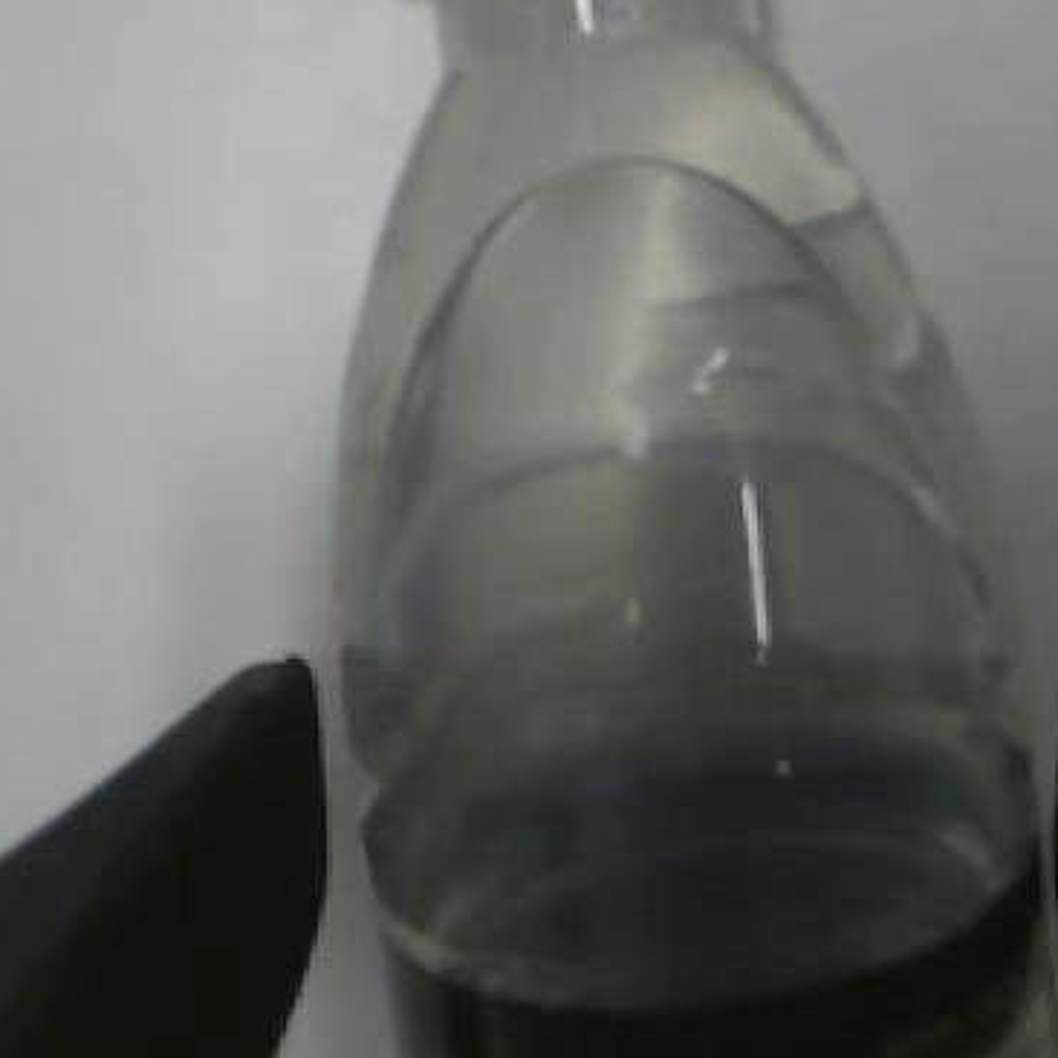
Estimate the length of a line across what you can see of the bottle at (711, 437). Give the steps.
Actual span ≈ 7.0 cm
Edge pixels: (344, 466), (967, 417)
Apparent span = √((967 - 344)² + (466 - 417)²) = 625 px
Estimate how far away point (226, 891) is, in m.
0.098
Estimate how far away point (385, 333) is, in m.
0.157
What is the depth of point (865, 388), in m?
0.155
